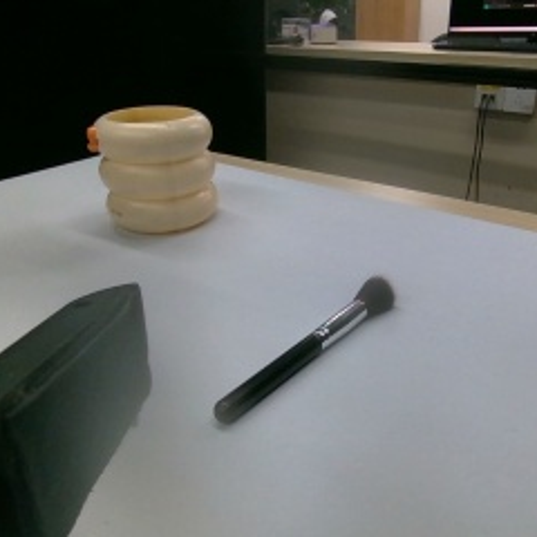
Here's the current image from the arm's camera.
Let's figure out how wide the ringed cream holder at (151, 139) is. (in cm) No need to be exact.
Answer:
About 10 cm across.
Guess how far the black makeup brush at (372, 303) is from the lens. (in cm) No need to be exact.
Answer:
About 32 cm from the camera.
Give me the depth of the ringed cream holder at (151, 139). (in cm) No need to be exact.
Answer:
Roughly 40 cm.
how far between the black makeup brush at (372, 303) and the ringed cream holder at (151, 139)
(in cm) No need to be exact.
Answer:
Approximately 23 cm.
